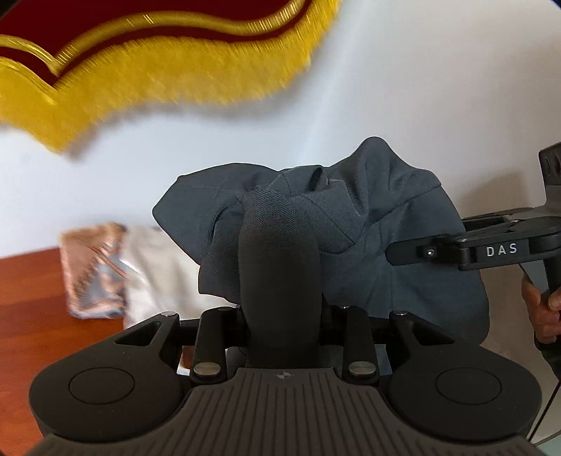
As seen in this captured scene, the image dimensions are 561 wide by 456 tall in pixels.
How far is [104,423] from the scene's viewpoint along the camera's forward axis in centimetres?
3.4

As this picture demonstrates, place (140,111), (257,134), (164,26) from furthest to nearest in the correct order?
1. (257,134)
2. (140,111)
3. (164,26)

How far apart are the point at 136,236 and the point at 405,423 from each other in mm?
347

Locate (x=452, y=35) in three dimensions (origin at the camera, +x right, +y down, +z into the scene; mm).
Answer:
(237, -278, 236)

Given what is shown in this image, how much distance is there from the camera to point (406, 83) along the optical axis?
0.336 meters

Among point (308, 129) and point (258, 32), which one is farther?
point (308, 129)

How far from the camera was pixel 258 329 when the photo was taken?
0.096 m

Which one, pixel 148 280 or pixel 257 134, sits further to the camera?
pixel 257 134

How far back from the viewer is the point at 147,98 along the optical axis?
0.276m

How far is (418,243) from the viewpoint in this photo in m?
0.166

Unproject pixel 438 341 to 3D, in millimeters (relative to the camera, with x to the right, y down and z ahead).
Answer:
(51, 36, 72)

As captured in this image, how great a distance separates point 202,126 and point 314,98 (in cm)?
22.9

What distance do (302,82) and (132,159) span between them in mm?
315

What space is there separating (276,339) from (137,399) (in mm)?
58

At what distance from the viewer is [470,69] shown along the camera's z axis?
0.796 feet

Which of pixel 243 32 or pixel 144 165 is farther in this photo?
pixel 144 165

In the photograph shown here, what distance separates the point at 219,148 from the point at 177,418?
421mm

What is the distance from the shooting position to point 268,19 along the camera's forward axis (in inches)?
9.90

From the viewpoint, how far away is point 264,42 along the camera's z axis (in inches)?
10.82

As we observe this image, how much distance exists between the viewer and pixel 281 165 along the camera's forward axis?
1.815 ft

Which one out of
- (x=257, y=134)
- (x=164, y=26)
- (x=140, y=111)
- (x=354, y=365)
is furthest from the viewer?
(x=257, y=134)

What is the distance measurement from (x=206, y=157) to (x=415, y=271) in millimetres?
357

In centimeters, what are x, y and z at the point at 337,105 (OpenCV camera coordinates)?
(9.8, -24.0, 45.5)
